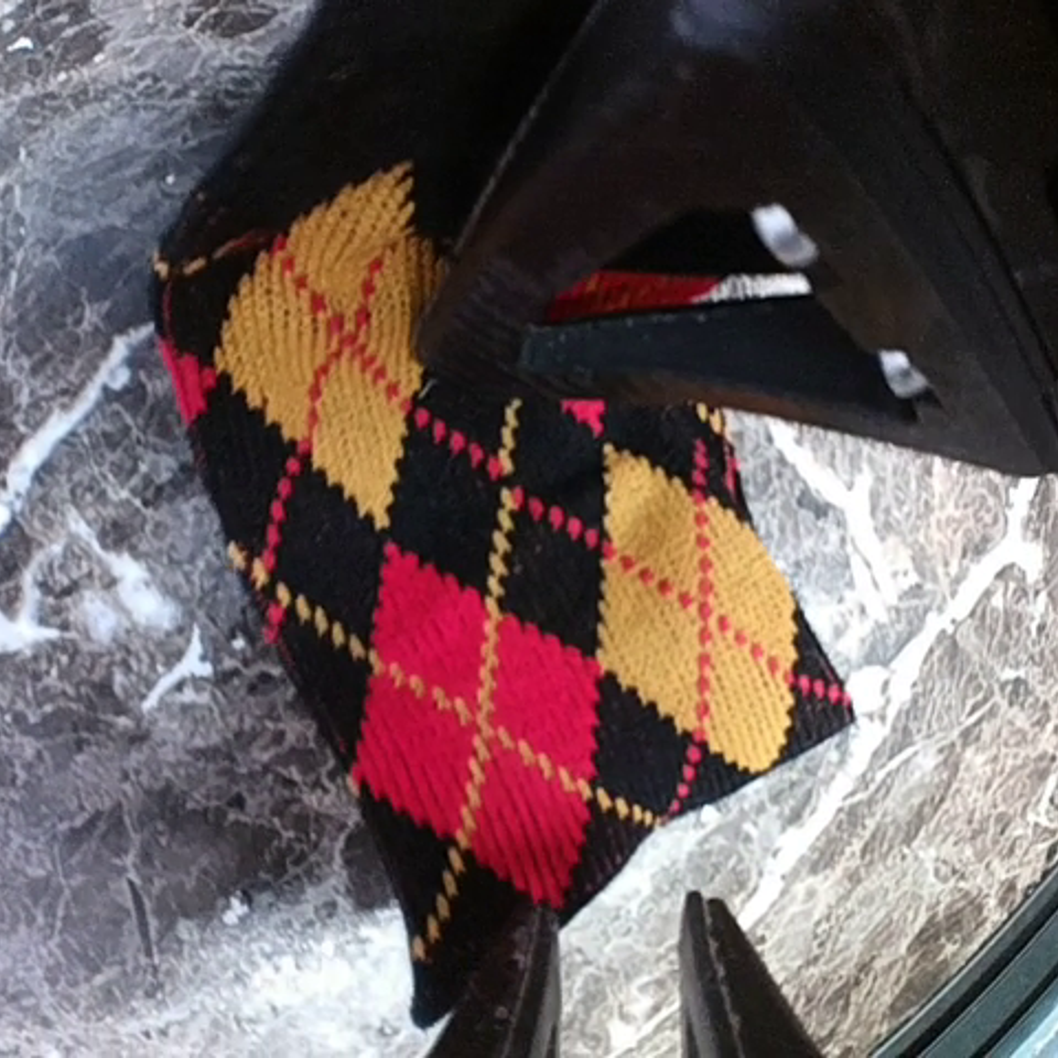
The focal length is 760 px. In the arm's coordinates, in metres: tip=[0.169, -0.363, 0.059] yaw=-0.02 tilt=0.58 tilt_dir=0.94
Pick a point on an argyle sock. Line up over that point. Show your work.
Argyle sock: at (541, 633)
Going straight down, the gripper lands at: (556, 858)
Error right in the image ≈ -0.001 m
Error up in the image ≈ 0.039 m
Image right, in the arm's axes = (cos(yaw), sin(yaw)) = (cos(-0.02), sin(-0.02)) = (1.000, -0.020)
Image up, in the arm's axes = (-sin(yaw), cos(yaw)) = (0.020, 1.000)
Move = error right · image right + error up · image up = -0.001 · (1.000, -0.020) + 0.039 · (0.020, 1.000) = (0.000, 0.039) m
Target = tip + move = (0.169, -0.363) + (0.000, 0.039) = (0.169, -0.324) m
Distance to move = √(0.000² + 0.039²) = 0.039 m
Lined up to begin with (within 0.02 m)? 0.039 ≥ 0.02, so no
